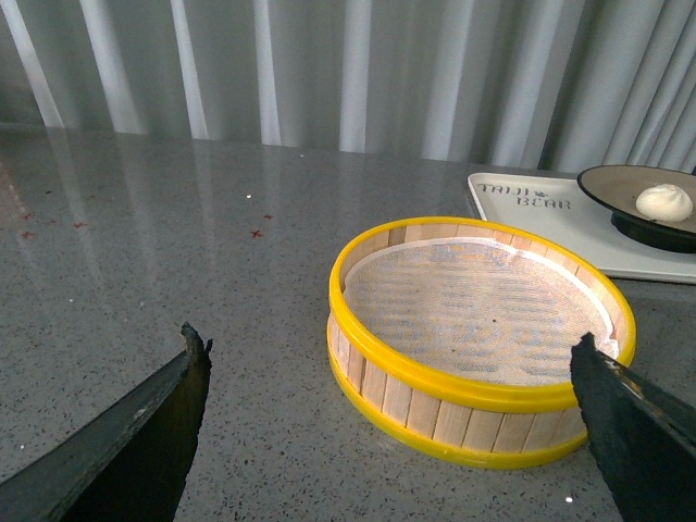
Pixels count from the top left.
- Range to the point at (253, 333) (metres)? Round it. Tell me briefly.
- Looks like 0.36 m.
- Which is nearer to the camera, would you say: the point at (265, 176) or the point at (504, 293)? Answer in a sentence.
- The point at (504, 293) is nearer the lens.
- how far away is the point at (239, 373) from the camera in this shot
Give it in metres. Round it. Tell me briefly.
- Close to 0.32 m.
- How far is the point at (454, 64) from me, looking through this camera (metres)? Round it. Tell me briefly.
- Roughly 0.68 m from the viewpoint.
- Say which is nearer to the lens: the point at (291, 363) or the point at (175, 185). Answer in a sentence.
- The closer one is the point at (291, 363).
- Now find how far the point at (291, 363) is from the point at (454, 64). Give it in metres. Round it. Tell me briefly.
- 0.57 m
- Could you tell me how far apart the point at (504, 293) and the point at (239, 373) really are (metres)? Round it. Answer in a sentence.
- They're about 0.23 m apart.
